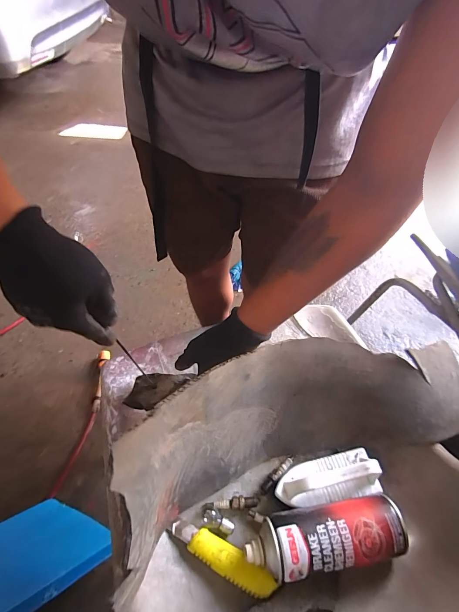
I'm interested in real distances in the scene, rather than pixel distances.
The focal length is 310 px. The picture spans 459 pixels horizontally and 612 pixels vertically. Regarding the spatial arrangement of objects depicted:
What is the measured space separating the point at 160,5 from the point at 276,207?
0.26 meters

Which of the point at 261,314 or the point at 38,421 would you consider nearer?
the point at 261,314

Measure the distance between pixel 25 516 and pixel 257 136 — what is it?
884mm

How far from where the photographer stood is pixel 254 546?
0.35 meters

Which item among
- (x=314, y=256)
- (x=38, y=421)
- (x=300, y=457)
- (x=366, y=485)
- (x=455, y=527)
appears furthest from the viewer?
(x=38, y=421)

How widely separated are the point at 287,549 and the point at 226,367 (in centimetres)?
20.7

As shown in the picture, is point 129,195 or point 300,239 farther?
point 129,195

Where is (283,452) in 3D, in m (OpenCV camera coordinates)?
(0.082, 0.223, 0.466)

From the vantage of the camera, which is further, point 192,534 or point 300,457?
point 300,457

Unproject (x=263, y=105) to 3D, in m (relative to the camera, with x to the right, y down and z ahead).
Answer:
(0.041, -0.238, 0.364)

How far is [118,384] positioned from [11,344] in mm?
774

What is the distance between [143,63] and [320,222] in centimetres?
29.6

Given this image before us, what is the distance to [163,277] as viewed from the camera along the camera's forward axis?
1.24 metres

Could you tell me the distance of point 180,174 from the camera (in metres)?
0.45

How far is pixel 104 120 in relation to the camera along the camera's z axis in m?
2.09

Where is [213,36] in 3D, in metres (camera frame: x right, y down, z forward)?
(-0.012, -0.203, 0.231)

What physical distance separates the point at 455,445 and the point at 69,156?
2238mm

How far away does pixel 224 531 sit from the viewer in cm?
39.7

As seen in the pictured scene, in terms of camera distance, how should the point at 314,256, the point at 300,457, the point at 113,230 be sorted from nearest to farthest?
1. the point at 314,256
2. the point at 300,457
3. the point at 113,230

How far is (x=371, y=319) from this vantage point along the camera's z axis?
3.837 feet

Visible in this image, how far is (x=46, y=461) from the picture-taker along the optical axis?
2.651ft

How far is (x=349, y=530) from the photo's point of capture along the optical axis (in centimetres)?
35.3

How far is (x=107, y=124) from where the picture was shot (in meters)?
2.08
